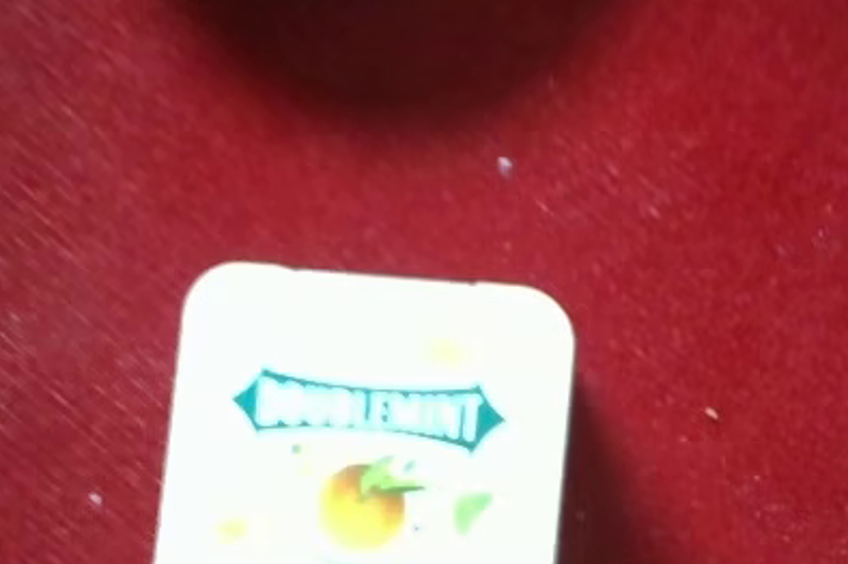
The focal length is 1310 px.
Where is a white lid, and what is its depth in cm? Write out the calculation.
Location: (362, 502)
Endpoints: (166, 466), (558, 502)
Size in pixels = √((558 − 166)² + (502 − 466)²) = 394 px
Actual size ≈ 4.0 cm
Distance = focal length × actual size / size in pixels = 1310 × 4.0 / 394 = 13.3 cm
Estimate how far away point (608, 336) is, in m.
0.211
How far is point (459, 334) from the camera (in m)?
0.135
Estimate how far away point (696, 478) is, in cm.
20.9
